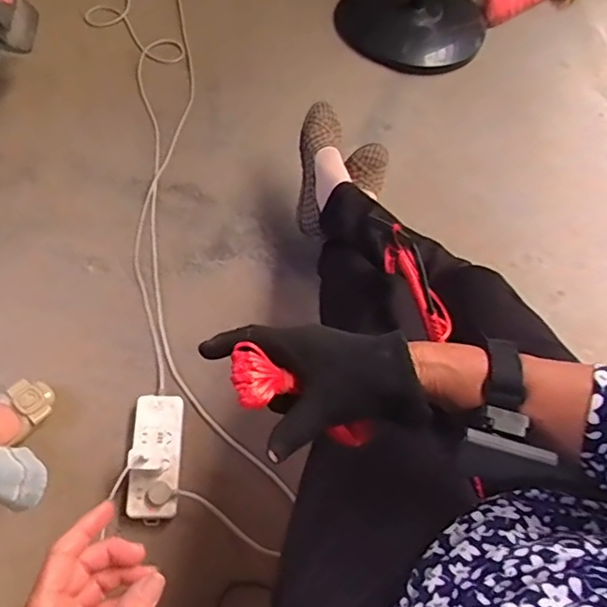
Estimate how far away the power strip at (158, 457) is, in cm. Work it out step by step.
Edge pixels: (158, 395), (149, 521)
True size: about 19.7 cm
Apparent size = sqrt((158 - 149)^2 + (521 - 395)^2) = 126 px
Focal length: about 570 px
Depth = focal length * true size / apparent size = 570 * 19.7 / 126 = 89.1 cm
